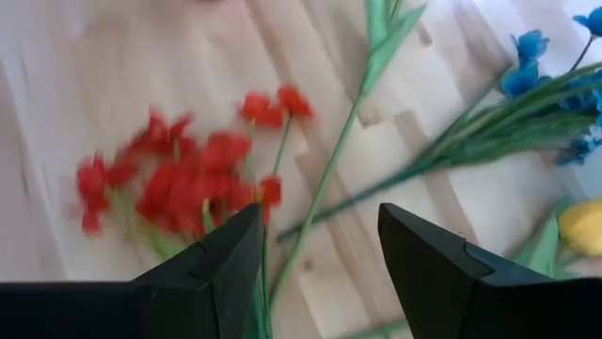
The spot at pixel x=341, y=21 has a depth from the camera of 9.7 in.
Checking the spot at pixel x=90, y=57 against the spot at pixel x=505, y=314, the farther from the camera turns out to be the spot at pixel x=90, y=57.
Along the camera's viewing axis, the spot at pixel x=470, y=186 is 8.9 in out.
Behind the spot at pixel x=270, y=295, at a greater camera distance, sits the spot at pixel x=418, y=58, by 1.9 in.
